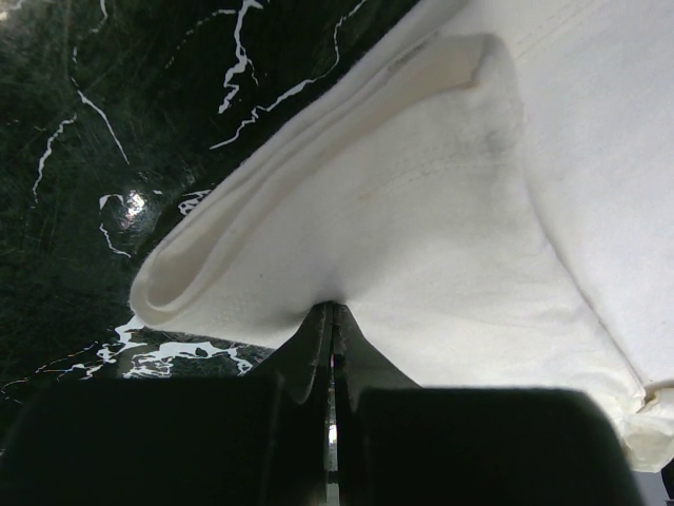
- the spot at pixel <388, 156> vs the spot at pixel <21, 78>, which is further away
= spot at pixel <388, 156>
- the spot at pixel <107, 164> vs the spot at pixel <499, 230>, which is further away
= spot at pixel <499, 230>
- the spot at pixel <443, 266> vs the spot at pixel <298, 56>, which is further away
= spot at pixel <443, 266>
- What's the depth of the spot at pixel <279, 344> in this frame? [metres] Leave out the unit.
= 0.159
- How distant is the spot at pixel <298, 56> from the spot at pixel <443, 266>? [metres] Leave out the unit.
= 0.085
